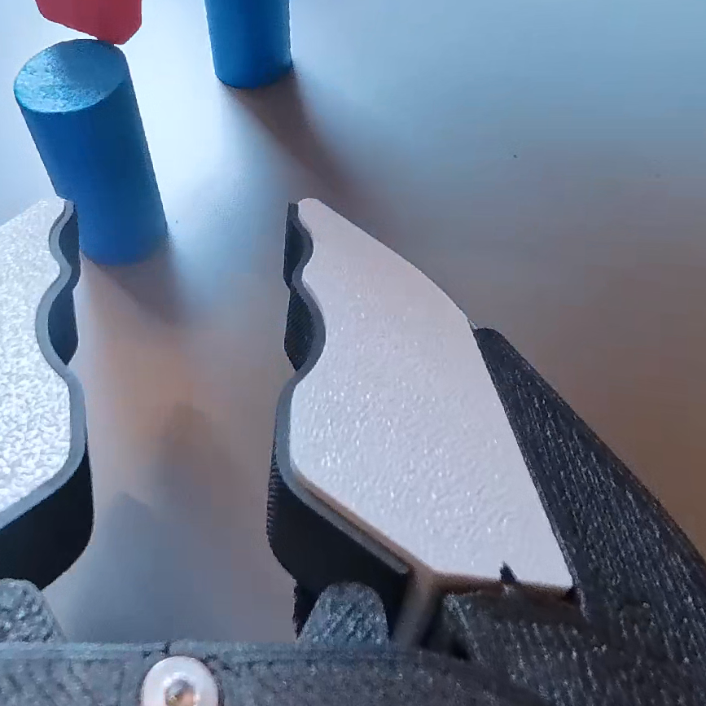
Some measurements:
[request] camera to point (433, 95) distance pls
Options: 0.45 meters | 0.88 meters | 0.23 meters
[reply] 0.23 meters
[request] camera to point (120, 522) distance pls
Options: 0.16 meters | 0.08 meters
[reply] 0.16 meters
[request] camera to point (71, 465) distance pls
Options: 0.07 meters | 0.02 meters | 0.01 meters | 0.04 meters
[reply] 0.07 meters
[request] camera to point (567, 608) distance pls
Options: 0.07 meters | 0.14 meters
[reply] 0.07 meters
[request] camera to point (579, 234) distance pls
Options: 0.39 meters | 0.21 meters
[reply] 0.21 meters
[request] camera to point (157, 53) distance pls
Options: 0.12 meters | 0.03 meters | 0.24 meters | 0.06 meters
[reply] 0.24 meters
